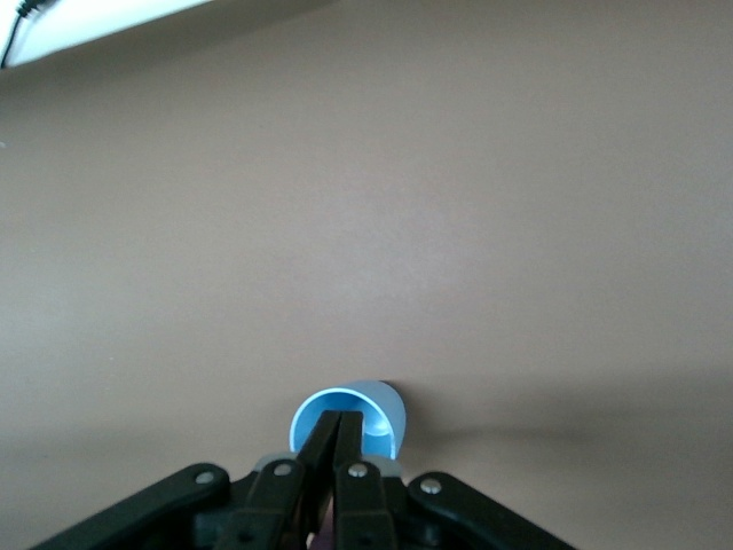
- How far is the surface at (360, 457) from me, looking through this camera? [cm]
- 12.9 cm
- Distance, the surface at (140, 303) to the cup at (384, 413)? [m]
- 0.322 m
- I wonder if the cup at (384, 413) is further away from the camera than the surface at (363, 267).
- nope
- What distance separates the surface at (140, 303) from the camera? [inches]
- 19.1 in
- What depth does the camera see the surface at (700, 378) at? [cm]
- 34.8 cm
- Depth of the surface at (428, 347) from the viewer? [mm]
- 403 mm
